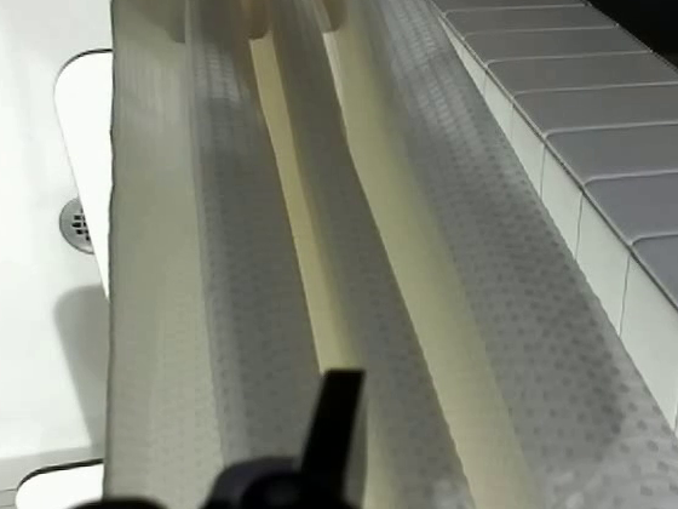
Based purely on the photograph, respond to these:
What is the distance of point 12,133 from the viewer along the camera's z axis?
1.248 metres

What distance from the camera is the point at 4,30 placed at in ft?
3.886

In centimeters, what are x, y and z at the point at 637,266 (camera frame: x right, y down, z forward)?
(15.6, 0.6, 45.0)

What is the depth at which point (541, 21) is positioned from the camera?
0.806m

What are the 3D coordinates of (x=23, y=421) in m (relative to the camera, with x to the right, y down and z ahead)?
(-0.503, 0.271, 1.491)

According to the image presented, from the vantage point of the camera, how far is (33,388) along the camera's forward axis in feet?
4.796

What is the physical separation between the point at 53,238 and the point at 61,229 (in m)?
0.017

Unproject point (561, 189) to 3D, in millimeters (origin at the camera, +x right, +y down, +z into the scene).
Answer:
(141, -41, 555)

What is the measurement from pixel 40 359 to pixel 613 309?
113.9 centimetres

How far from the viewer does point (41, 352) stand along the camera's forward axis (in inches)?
56.24

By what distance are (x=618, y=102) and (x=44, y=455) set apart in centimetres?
121.1

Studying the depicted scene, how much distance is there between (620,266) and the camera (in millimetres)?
470

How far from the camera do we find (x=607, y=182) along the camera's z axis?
0.528 metres

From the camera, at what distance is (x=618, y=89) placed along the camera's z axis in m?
0.654

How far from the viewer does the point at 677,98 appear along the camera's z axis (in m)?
0.635
